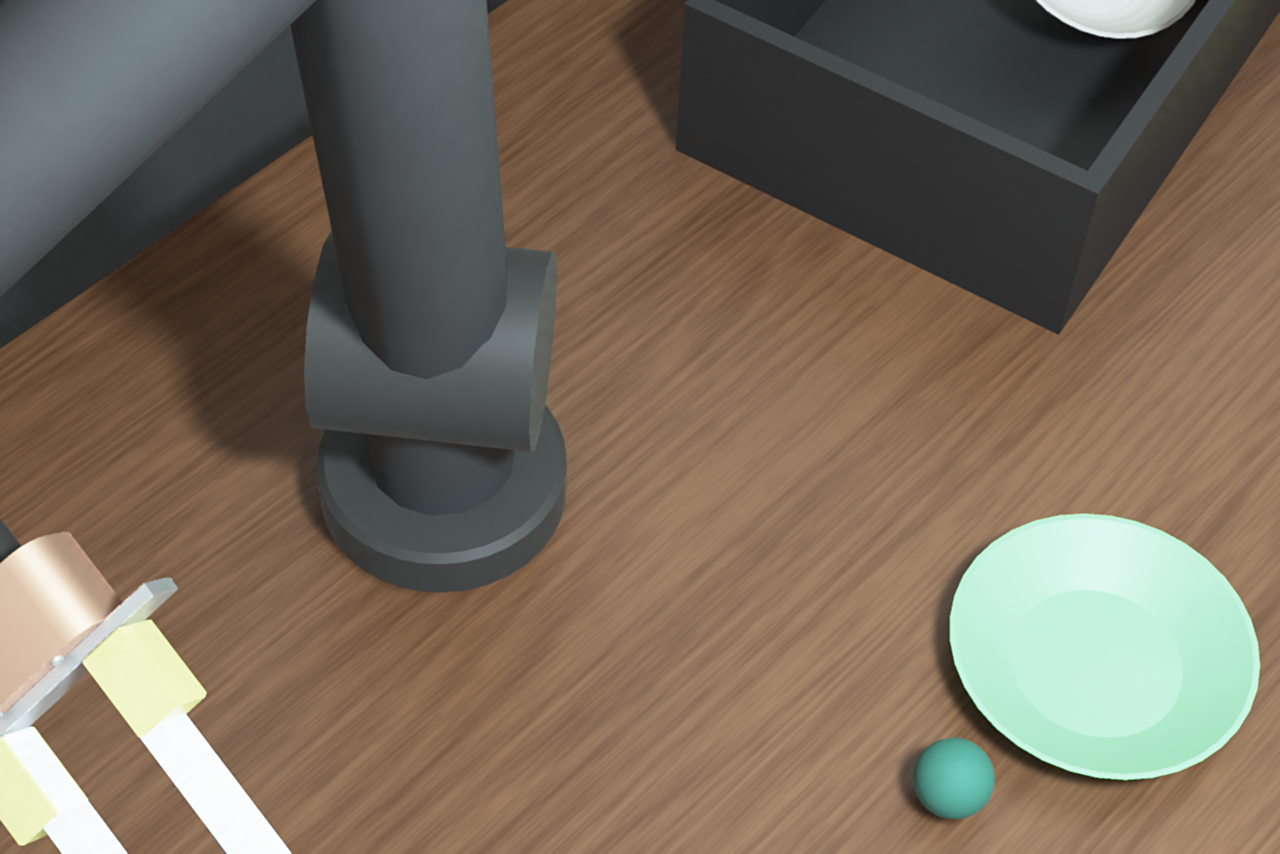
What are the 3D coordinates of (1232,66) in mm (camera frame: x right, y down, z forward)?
(367, -223, 1440)

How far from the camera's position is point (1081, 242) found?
1.275m

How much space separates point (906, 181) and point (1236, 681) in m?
0.338

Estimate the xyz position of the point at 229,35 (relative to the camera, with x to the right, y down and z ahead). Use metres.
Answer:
(-0.144, -0.137, 0.814)

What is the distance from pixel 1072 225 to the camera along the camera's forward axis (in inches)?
49.99

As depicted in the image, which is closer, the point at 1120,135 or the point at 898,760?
the point at 898,760

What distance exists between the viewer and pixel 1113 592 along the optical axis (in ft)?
4.032

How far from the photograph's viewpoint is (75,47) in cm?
80.8

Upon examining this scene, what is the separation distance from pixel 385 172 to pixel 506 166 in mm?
458

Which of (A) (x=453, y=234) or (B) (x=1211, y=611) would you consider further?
(B) (x=1211, y=611)

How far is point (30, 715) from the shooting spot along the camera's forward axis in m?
0.872

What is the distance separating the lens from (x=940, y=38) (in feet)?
4.847

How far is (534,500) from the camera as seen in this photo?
121.6 centimetres

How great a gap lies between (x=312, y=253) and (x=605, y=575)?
28.0cm

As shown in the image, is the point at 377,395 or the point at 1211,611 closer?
the point at 377,395

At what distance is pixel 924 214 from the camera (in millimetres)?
1331

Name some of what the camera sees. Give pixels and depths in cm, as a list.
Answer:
- ball (953, 778): 112.3 cm

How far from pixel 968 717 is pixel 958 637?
4.1 centimetres
